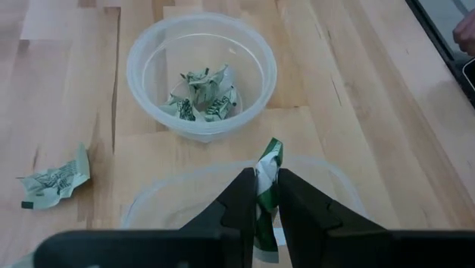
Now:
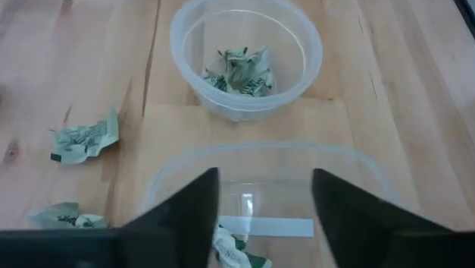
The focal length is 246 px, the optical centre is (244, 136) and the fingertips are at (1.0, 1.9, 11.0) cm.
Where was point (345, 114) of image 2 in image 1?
[311, 120]
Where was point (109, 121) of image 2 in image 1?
[78, 161]
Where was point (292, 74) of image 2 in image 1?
[253, 89]
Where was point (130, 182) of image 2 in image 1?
[107, 218]
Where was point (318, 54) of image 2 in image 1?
[273, 69]
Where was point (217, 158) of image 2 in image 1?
[190, 181]
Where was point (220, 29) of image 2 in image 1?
[181, 53]
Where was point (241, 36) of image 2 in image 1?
[202, 56]
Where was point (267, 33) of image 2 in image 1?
[225, 51]
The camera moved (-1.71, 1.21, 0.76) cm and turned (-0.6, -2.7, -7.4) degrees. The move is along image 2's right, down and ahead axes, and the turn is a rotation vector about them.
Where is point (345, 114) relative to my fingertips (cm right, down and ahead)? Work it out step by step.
Match in image 1: (311, 120)
Lens distortion: small
With the camera's turn undone = (311, 120) rotated by (0.6, 2.7, 7.4) degrees = (325, 127)
Disparity in x = 325 - 345 = -20 px
Pixels from centre = 325 - 244 = 81 px
Depth = (focal length * move right - pixels from centre * move ahead) / disparity = (246 * (-1.71) - 81 * 0.76) / (-20) = (-420.66 - 61.56) / (-20) = -482.22 / (-20) = 24.1 cm
Right of the camera = (x - centre x) * depth / focal length = (345 - 244) * 24.1 / 246 = 9.9 cm
Down from the camera = (y - centre y) * depth / focal length = (114 - 136) * 24.1 / 246 = -2.2 cm
From the fingertips = (right, down, depth) - fingertips = (9.9, -2.2, 24.1) - (1.0, 1.9, 11.0) = (8.9, -4.1, 13.1) cm
Between the fingers? no
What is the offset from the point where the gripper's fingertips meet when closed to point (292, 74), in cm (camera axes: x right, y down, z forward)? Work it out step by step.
Match in image 1: (253, 89)
Lens distortion: small
With the camera's turn undone = (253, 89) rotated by (0.6, 2.7, 7.4) degrees = (271, 88)
Disparity in x = 271 - 292 = -21 px
Pixels from centre = 271 - 244 = 27 px
Depth = (focal length * move right - pixels from centre * move ahead) / disparity = (246 * (-1.71) - 27 * 0.76) / (-21) = (-420.66 - 20.52) / (-21) = -441.18 / (-21) = 21.0 cm
Right of the camera = (x - centre x) * depth / focal length = (292 - 244) * 21.0 / 246 = 4.1 cm
Down from the camera = (y - centre y) * depth / focal length = (74 - 136) * 21.0 / 246 = -5.3 cm
From the fingertips = (right, down, depth) - fingertips = (4.1, -5.3, 21.0) - (1.0, 1.9, 11.0) = (3.1, -7.2, 10.0) cm
Between the fingers? no
